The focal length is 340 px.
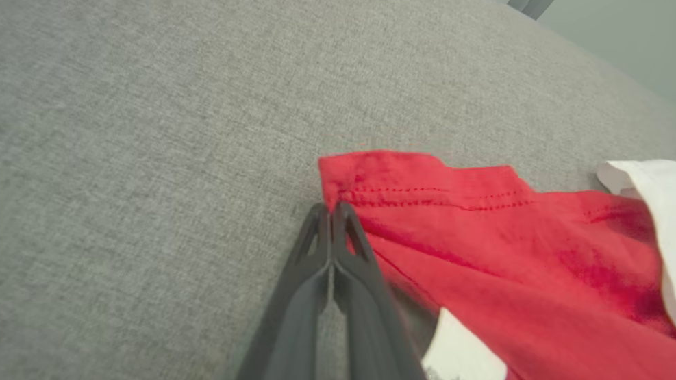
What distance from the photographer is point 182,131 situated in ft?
0.38

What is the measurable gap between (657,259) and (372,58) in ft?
0.51

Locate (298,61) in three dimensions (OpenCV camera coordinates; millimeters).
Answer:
(-18, -59, 152)

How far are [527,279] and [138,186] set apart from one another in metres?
0.14

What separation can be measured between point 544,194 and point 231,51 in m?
0.15

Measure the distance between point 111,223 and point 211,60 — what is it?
77 millimetres

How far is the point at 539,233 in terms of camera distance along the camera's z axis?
0.14 meters

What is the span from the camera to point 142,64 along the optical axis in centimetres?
12.4

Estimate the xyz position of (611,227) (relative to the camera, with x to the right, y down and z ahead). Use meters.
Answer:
(0.126, 0.017, 0.157)

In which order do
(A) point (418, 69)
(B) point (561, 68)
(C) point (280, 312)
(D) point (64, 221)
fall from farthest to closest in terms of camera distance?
(B) point (561, 68) > (A) point (418, 69) > (D) point (64, 221) > (C) point (280, 312)

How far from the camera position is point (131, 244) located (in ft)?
0.30

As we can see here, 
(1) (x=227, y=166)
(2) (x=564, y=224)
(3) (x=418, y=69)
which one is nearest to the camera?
(1) (x=227, y=166)

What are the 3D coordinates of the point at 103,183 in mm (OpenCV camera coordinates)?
(-72, -2, 98)

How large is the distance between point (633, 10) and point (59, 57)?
79.3 cm

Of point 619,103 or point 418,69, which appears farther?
point 619,103

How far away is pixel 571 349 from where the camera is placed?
108mm

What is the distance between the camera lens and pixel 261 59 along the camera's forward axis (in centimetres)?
14.5

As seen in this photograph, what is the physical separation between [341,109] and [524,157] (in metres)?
0.10

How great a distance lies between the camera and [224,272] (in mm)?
98

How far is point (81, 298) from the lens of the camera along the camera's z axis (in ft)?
0.27

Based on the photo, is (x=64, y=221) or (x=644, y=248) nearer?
(x=64, y=221)

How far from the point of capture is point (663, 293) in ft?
0.44

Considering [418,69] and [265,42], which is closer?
[265,42]
